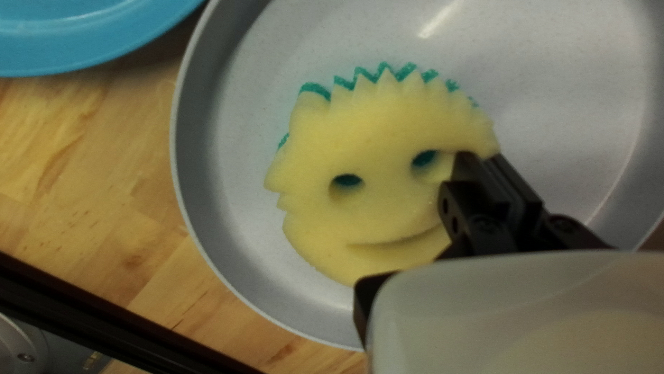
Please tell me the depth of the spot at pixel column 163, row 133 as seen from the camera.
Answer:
Approximately 182mm.
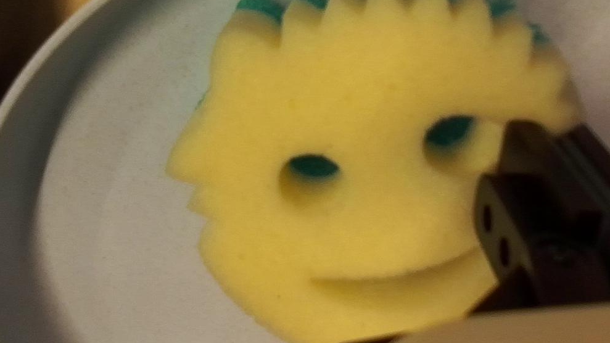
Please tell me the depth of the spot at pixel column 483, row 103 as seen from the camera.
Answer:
Approximately 149mm.
